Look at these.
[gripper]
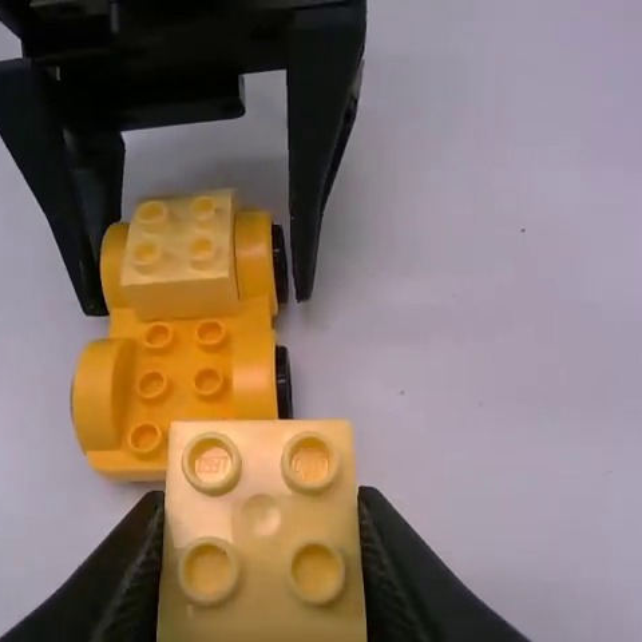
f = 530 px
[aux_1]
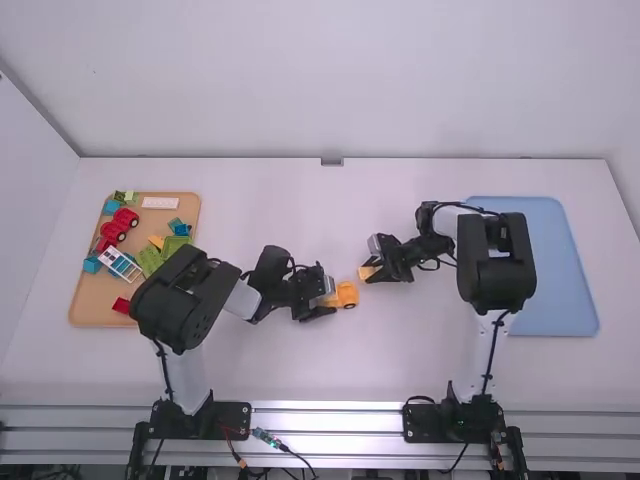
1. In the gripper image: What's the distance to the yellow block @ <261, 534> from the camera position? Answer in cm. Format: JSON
{"estimate_cm": 8.4}
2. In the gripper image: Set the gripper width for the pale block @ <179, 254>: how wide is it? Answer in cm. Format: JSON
{"estimate_cm": 3.1}
